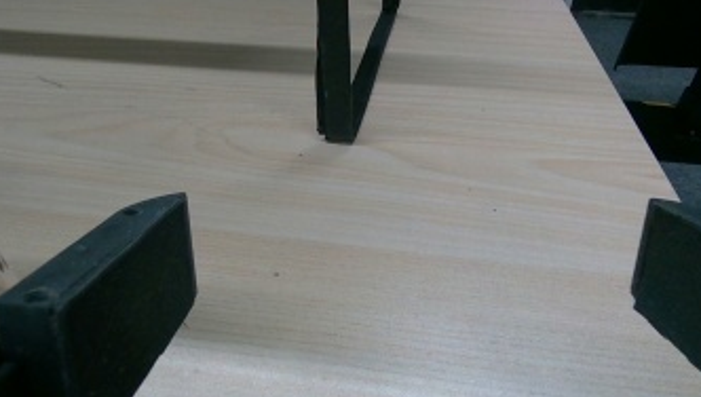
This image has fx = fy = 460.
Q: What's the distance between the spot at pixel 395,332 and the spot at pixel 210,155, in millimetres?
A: 128 millimetres.
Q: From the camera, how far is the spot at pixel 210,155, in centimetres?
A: 22.3 centimetres.
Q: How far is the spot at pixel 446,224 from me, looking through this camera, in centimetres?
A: 18.2 centimetres.
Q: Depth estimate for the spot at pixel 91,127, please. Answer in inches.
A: 9.6 inches.
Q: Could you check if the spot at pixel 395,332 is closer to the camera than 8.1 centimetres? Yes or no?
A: No.
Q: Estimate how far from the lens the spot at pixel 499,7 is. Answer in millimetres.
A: 382 millimetres.
